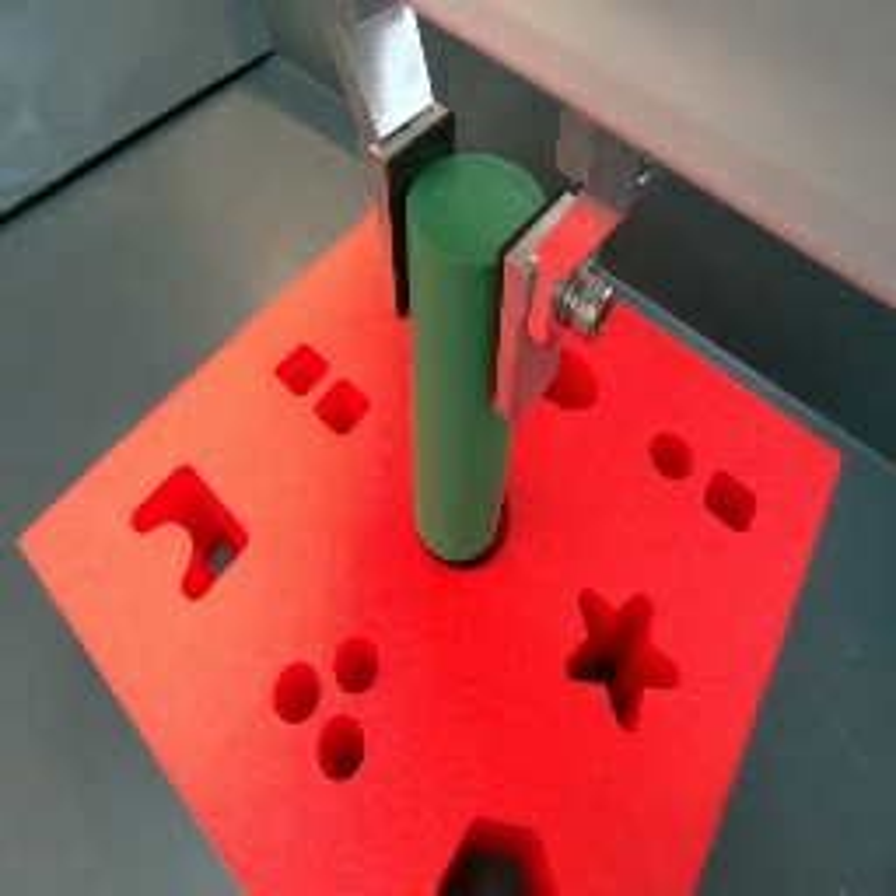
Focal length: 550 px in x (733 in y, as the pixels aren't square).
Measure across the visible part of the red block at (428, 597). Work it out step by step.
True size ~ 24.8 cm
Edge pixels: (84, 479), (753, 708)
Size in the image = sqrt((753 - 84)**2 + (708 - 479)**2) = 707 px
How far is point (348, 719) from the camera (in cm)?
17.3
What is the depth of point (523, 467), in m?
0.216
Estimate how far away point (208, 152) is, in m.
0.399
